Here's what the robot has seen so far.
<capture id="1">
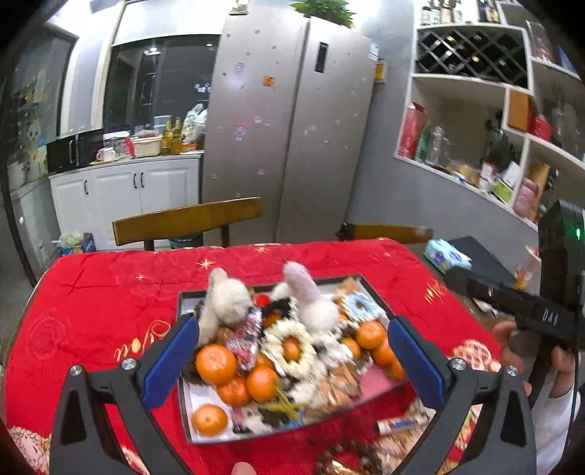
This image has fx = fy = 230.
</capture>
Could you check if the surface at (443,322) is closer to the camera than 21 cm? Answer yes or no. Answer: No.
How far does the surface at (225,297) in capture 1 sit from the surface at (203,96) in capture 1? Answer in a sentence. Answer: The estimated distance from the surface at (225,297) in capture 1 to the surface at (203,96) in capture 1 is 184.1 cm.
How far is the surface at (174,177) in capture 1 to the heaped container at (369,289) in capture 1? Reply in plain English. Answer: Straight-line distance, the surface at (174,177) in capture 1 to the heaped container at (369,289) in capture 1: 145.6 cm.
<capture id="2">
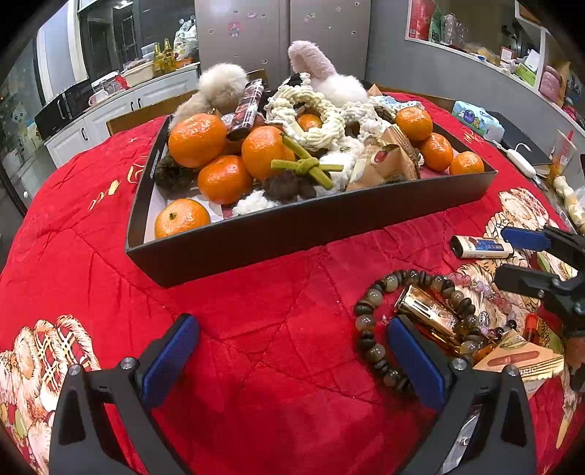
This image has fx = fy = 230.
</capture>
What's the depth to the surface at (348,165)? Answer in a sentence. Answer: The distance between the lens and the surface at (348,165) is 13.5 cm.
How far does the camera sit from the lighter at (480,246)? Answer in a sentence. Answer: From the viewpoint of this photo, the lighter at (480,246) is 12.7 cm away.
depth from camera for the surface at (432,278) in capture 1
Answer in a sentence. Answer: The distance between the lens and the surface at (432,278) in capture 1 is 48.7 cm.
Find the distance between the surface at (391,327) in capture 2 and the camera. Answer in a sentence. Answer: The image puts the surface at (391,327) in capture 2 at a depth of 9.9 cm.
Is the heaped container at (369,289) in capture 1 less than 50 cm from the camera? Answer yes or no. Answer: Yes.
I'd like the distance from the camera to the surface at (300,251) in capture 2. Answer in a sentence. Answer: The distance from the camera to the surface at (300,251) in capture 2 is 13.6 cm.
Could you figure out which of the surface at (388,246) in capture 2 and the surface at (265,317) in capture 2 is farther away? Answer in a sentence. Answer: Comparing the surface at (388,246) in capture 2 with the surface at (265,317) in capture 2, the object at greater depth is the surface at (388,246) in capture 2.
